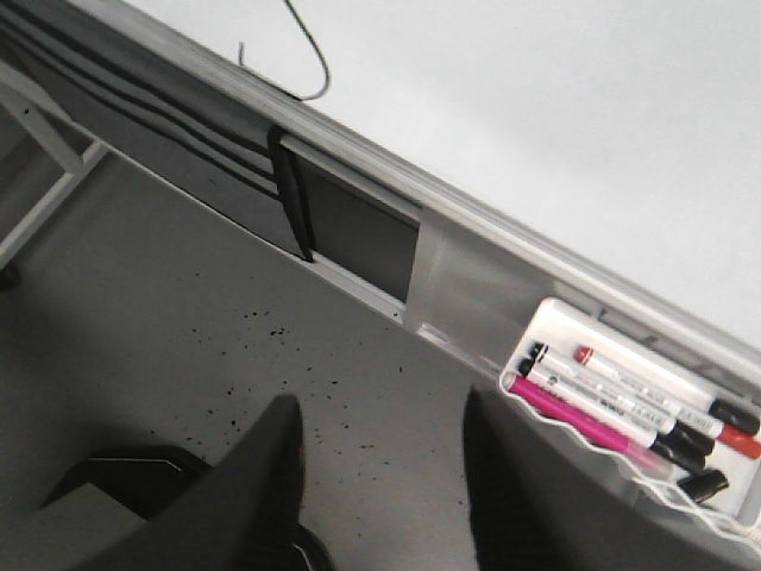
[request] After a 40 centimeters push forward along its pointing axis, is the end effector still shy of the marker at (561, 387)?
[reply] nope
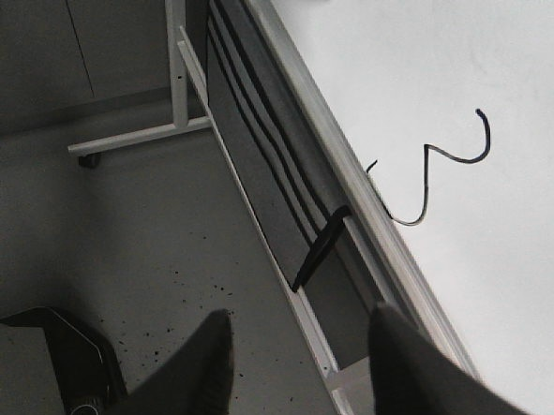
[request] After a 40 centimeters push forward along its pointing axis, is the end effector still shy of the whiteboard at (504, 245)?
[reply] nope
